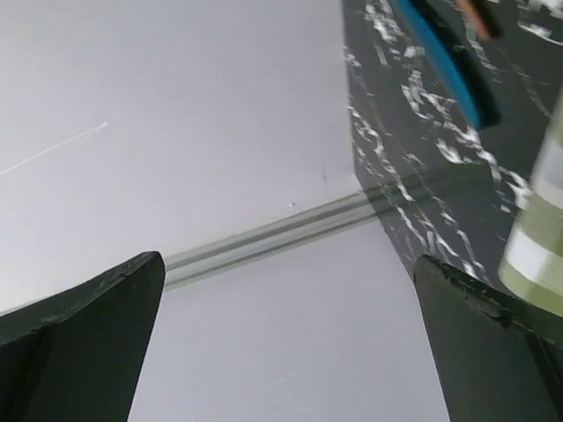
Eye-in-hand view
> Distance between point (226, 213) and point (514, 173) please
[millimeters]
roughly 386 millimeters
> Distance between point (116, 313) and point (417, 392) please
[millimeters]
roughly 415 millimeters
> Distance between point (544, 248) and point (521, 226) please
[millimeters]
roughly 14 millimeters
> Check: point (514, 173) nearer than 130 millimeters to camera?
no
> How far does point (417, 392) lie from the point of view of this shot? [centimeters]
Roughly 45.1 centimeters.
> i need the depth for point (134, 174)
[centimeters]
It's roughly 46.9 centimeters from the lens.
